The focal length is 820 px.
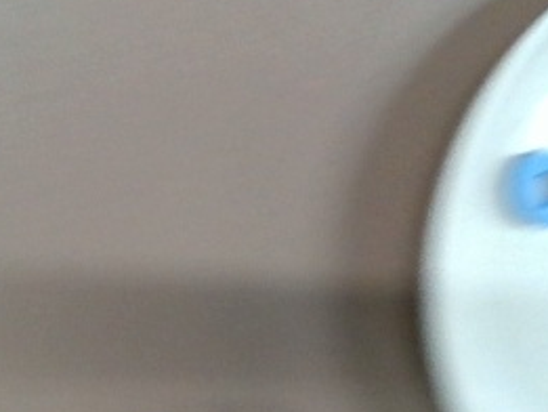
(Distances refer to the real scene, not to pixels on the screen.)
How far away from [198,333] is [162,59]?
82 mm

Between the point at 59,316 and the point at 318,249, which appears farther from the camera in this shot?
the point at 318,249

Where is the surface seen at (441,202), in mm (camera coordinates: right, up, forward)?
(47, 1, 236)

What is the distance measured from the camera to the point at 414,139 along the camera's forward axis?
259 mm

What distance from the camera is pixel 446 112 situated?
26.1 cm

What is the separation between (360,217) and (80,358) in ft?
0.313

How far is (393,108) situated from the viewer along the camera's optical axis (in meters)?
0.256

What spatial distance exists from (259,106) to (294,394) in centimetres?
9.0

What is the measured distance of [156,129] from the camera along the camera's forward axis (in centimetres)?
23.6

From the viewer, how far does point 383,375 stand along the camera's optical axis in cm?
26.4

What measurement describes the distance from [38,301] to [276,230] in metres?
0.074

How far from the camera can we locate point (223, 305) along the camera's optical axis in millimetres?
246

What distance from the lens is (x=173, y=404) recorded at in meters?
0.245

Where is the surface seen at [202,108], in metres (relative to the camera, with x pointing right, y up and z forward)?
(-0.021, 0.028, 0.239)

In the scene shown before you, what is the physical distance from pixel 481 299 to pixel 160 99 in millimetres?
119

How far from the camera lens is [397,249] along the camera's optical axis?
26.1 cm

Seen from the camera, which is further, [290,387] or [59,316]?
[290,387]

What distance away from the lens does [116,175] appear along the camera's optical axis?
23.4 cm

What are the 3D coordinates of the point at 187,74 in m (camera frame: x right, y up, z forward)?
(-0.025, 0.038, 0.237)

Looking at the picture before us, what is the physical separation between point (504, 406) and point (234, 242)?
10.5 centimetres
